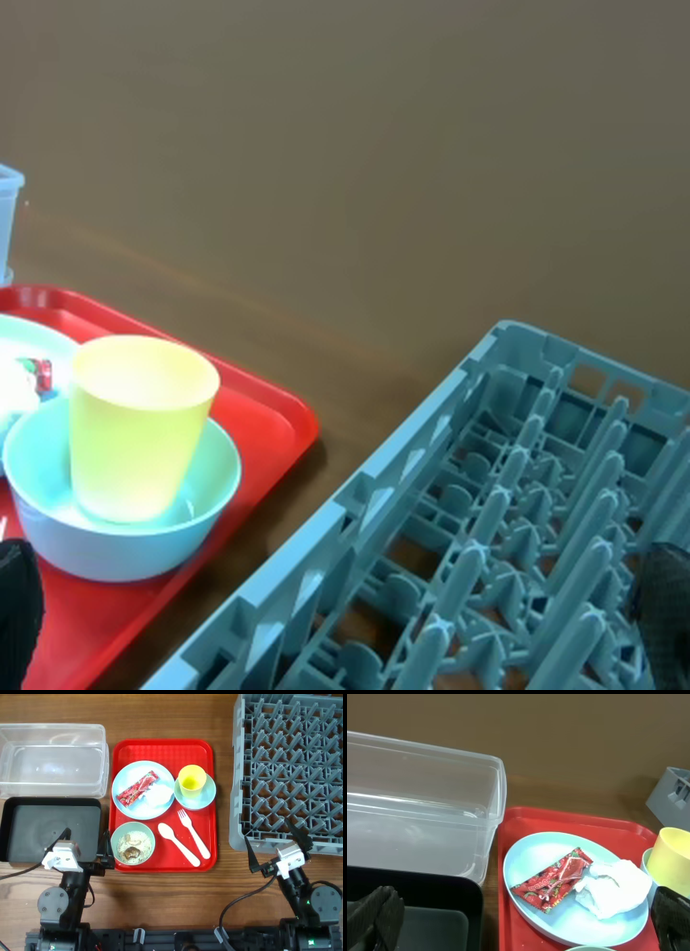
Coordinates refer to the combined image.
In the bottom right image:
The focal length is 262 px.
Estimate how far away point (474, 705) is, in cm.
53.9
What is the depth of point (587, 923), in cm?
29.6
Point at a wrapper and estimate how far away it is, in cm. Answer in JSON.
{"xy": [553, 879], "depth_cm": 32.5}
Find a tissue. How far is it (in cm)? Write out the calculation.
Pixel: (615, 888)
Edge pixels: (592, 913), (633, 863)
Size in pixels = √((633 − 592)² + (913 − 863)²) = 65 px
Actual size ≈ 7.8 cm
Depth = focal length × actual size ÷ size in pixels = 262 × 7.8 ÷ 65 = 31.4 cm
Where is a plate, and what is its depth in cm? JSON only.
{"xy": [536, 851], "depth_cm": 38.3}
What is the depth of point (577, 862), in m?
0.362
